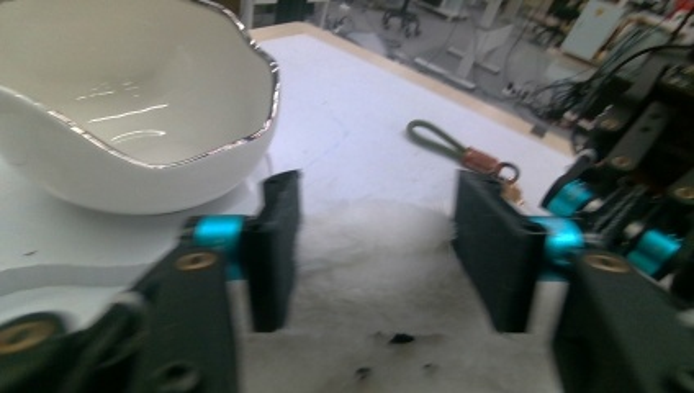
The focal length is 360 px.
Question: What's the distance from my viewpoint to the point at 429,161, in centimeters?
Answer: Somewhere near 35.2 centimeters.

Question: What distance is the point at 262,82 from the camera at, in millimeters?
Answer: About 209 millimeters.

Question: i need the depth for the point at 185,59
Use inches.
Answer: It's roughly 8.8 inches from the lens.

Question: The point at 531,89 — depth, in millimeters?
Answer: It's about 2760 millimeters away.

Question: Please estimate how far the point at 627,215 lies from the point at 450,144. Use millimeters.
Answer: Somewhere around 253 millimeters.

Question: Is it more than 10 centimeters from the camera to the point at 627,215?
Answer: Yes.

